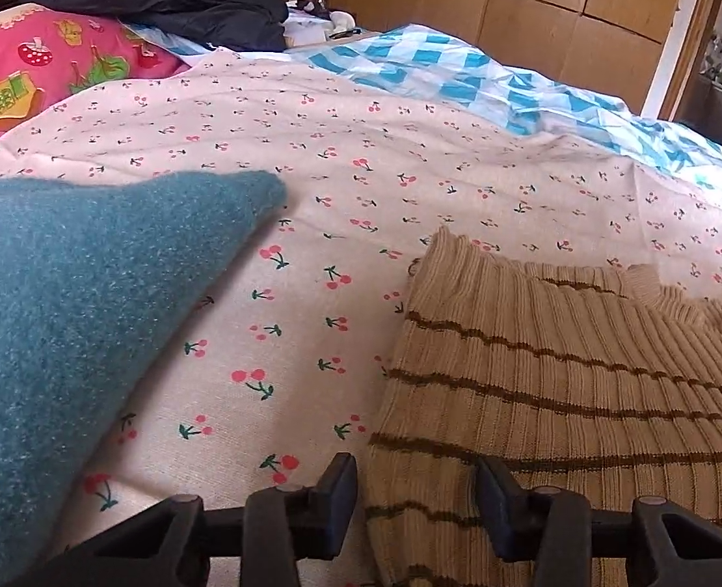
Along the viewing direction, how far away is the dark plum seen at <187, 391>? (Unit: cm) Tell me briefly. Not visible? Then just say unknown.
unknown

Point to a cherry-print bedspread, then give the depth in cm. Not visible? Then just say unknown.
<343, 175>, 35.7 cm

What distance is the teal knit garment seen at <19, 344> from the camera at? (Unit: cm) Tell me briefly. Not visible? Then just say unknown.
In camera coordinates, the teal knit garment seen at <19, 344> has a depth of 11.8 cm.

